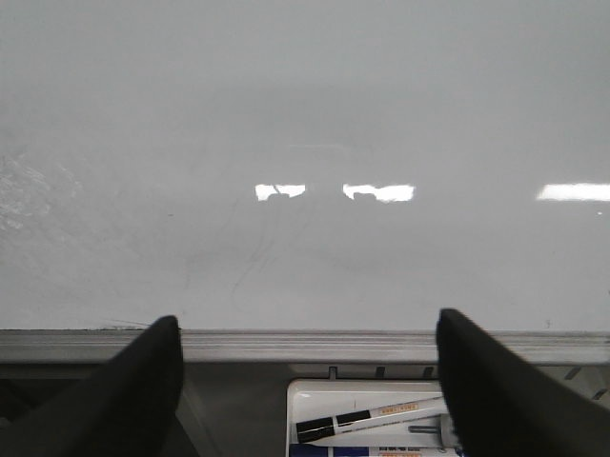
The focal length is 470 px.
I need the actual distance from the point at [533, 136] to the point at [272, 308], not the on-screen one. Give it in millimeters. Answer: The direct distance between the point at [533, 136] and the point at [272, 308] works out to 175 mm.
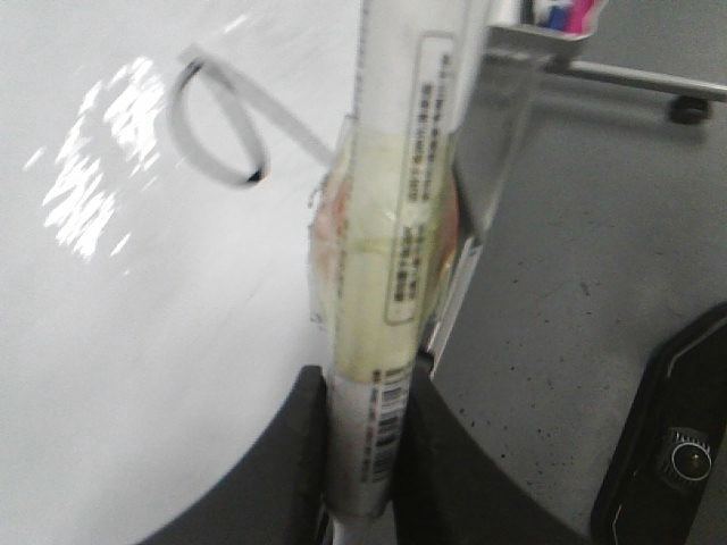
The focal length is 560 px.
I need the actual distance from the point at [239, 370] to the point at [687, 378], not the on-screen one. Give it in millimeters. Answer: The direct distance between the point at [239, 370] and the point at [687, 378] works out to 816 mm.
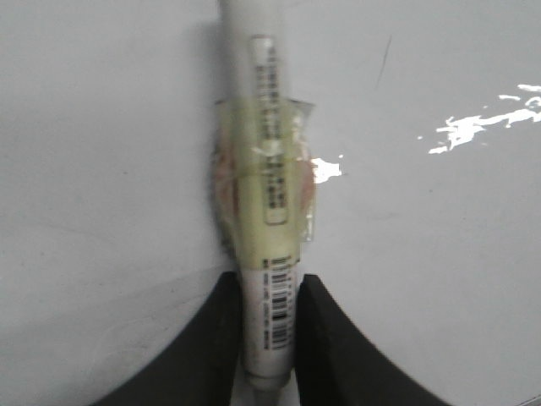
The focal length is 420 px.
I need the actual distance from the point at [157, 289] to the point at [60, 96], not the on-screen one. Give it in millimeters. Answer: The direct distance between the point at [157, 289] and the point at [60, 96] works out to 61 mm.
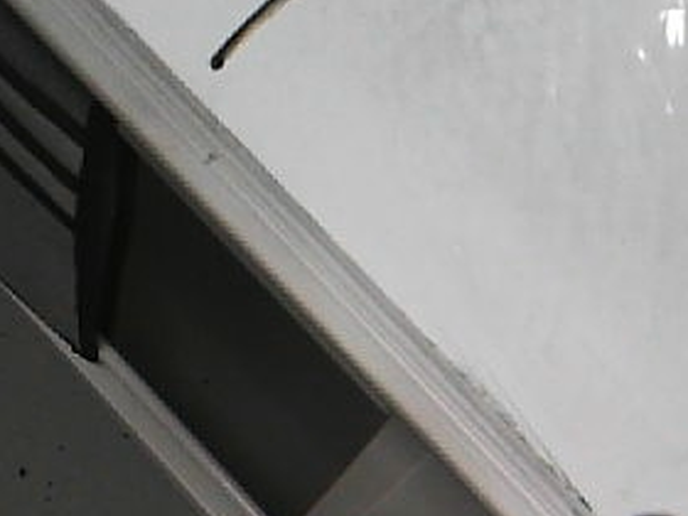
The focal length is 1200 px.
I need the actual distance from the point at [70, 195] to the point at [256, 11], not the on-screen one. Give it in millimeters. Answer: The direct distance between the point at [70, 195] and the point at [256, 11] works out to 231 mm.
